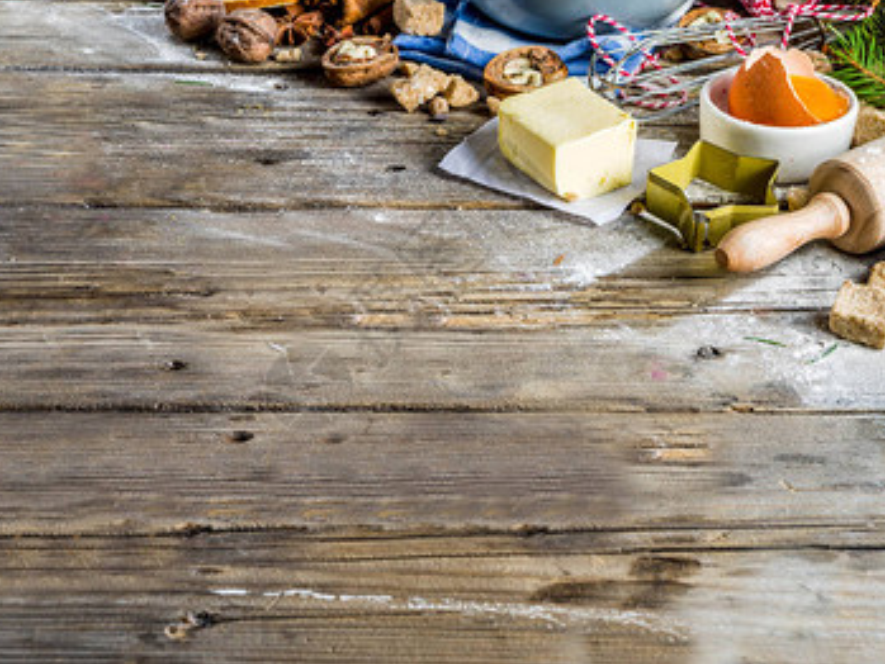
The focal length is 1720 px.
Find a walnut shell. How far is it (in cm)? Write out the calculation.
Location: (536, 67)
Edges: (485, 79), (561, 62)
Apparent span = √((561 - 485)² + (79 - 62)²) = 78 px
True span ≈ 4.4 cm
Depth = focal length · true span / apparent span = 1720 · 4.4 / 78 = 97.0 cm
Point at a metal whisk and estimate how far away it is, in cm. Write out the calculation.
Location: (691, 74)
Edges: (594, 89), (822, 24)
Apparent span = √((822 - 594)² + (89 - 24)²) = 237 px
True span ≈ 13.5 cm
Depth = focal length · true span / apparent span = 1720 · 13.5 / 237 = 98.0 cm
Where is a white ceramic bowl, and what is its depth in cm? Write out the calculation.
Location: (777, 138)
Edges: (698, 117), (850, 145)
Apparent span = √((850 - 698)² + (145 - 117)²) = 155 px
True span ≈ 7.8 cm
Depth = focal length · true span / apparent span = 1720 · 7.8 / 155 = 86.6 cm
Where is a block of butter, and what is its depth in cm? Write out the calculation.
Location: (569, 140)
Edges: (500, 112), (632, 166)
Apparent span = √((632 - 500)² + (166 - 112)²) = 143 px
True span ≈ 7.2 cm
Depth = focal length · true span / apparent span = 1720 · 7.2 / 143 = 86.6 cm
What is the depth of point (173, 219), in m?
0.883
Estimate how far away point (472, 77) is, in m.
1.012
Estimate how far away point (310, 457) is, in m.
0.745
